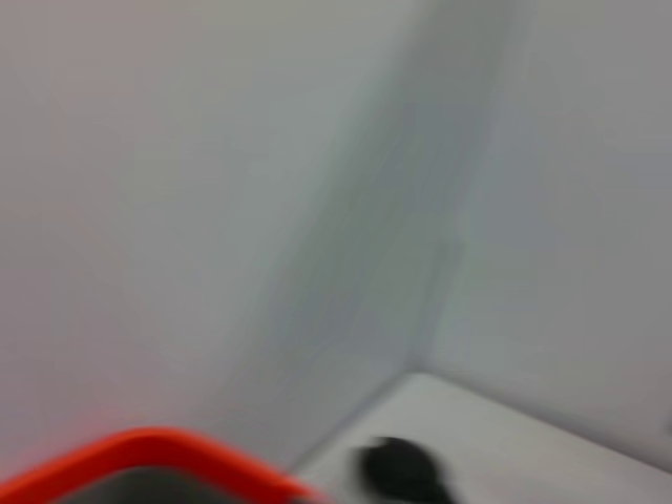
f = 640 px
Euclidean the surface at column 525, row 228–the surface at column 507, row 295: 9.9 cm
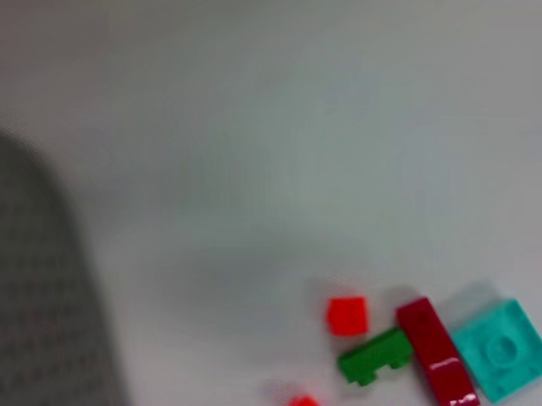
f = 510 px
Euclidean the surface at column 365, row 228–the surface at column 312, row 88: 7.0 cm
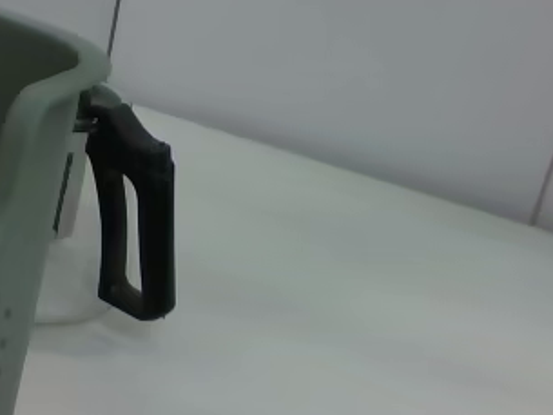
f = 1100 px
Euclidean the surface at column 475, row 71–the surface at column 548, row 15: 6.8 cm
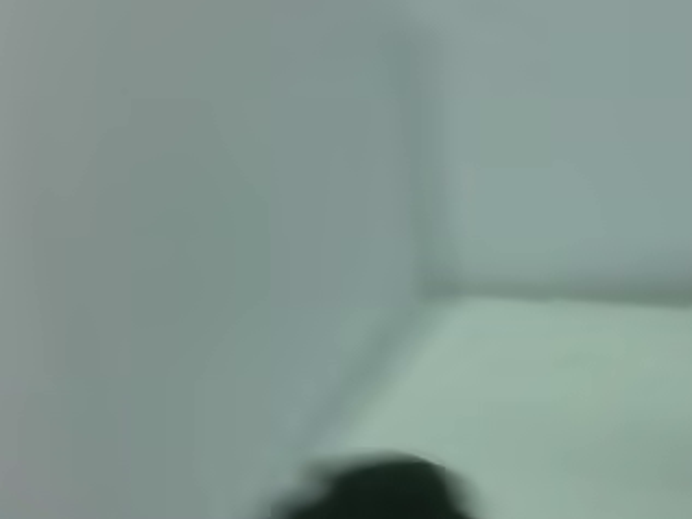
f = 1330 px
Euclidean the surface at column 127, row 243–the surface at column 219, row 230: 7.6 cm
